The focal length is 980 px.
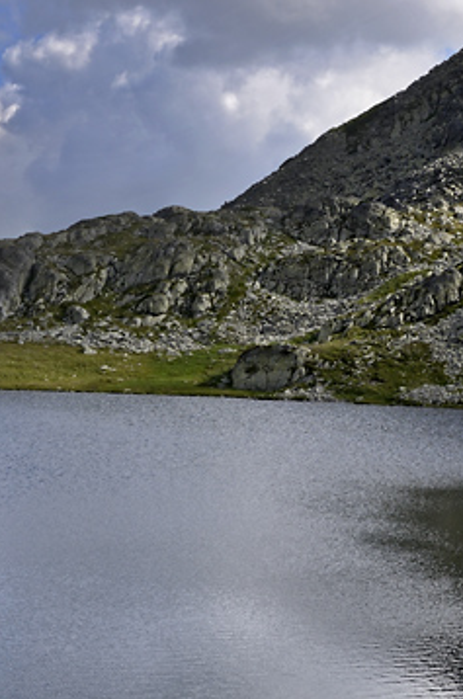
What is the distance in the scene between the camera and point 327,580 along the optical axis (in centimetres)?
4841

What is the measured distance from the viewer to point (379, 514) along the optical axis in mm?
69435

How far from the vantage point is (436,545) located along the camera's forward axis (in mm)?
58276

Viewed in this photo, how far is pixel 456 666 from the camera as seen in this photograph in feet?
117

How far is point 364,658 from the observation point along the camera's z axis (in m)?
36.3
